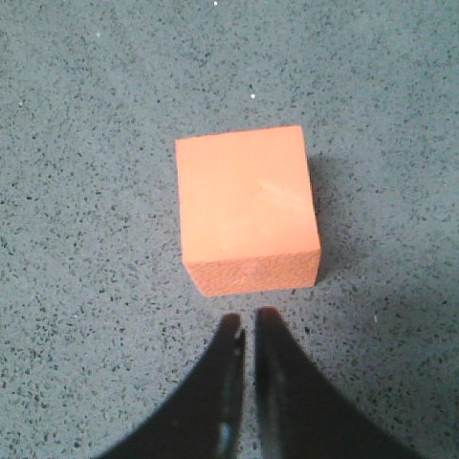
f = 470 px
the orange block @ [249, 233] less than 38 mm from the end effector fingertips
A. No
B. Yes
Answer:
A. No
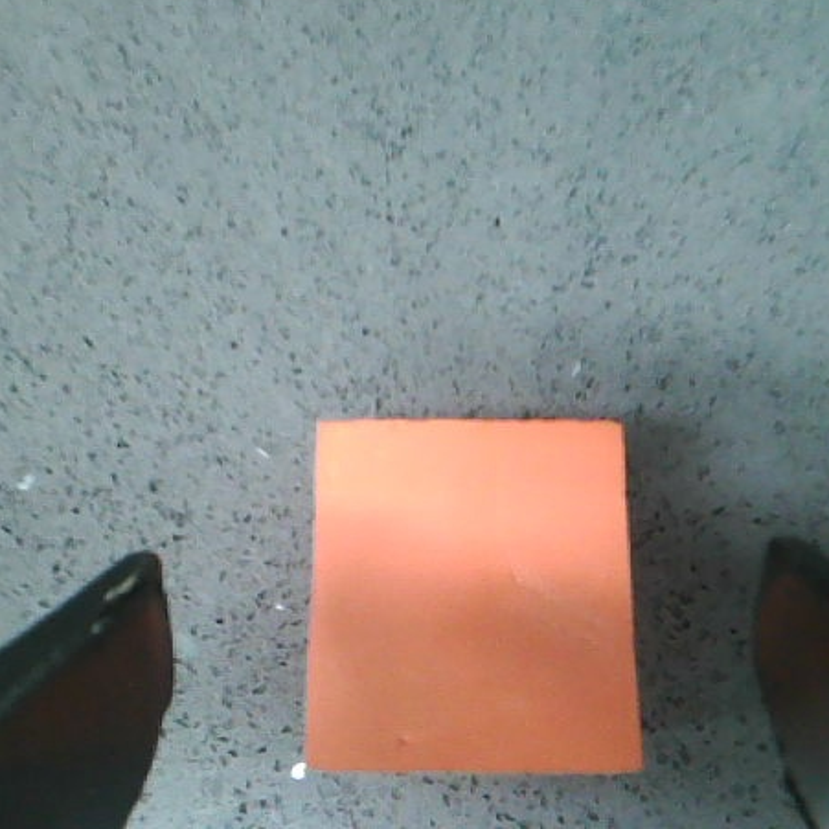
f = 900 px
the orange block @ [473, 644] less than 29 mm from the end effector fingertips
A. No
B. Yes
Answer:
A. No
